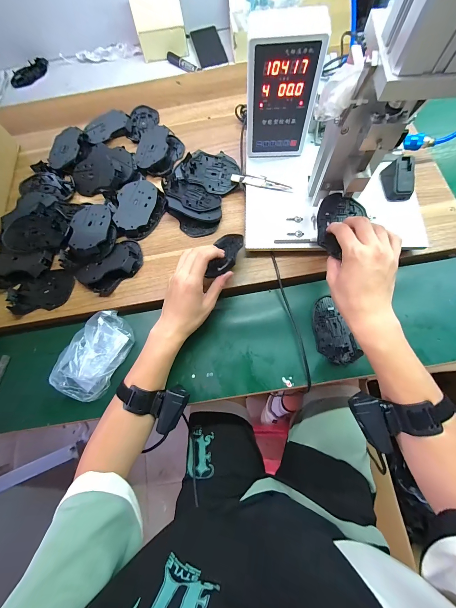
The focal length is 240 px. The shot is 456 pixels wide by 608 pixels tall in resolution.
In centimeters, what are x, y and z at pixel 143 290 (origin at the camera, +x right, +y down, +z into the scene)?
(-15.4, -2.5, 44.0)

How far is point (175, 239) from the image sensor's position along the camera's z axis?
1.549 ft

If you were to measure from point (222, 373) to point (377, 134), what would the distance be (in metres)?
0.383

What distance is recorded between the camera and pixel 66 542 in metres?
0.261

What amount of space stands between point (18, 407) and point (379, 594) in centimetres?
57.3

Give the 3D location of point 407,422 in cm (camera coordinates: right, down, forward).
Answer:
(21.3, 14.1, 28.7)

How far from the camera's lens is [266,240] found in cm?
42.1

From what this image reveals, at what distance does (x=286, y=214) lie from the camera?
430 millimetres

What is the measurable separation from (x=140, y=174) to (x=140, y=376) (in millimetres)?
430

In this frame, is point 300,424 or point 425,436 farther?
point 300,424

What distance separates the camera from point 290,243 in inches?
16.39

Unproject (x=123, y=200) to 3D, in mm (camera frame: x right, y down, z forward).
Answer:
(-206, -202, 475)

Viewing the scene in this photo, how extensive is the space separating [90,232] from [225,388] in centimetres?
37.2

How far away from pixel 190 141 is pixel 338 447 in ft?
2.418

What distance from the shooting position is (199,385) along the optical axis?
0.411 metres

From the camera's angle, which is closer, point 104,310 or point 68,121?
point 104,310

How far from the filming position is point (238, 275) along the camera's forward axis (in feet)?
1.430

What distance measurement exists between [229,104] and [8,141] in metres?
0.517

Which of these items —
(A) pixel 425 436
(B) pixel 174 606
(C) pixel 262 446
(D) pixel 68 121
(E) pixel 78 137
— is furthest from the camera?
(C) pixel 262 446

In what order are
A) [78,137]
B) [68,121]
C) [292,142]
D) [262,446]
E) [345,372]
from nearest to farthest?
[345,372] < [292,142] < [78,137] < [68,121] < [262,446]

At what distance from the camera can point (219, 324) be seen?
0.440 m

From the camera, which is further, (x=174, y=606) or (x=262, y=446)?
(x=262, y=446)

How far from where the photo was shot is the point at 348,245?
30.8 centimetres
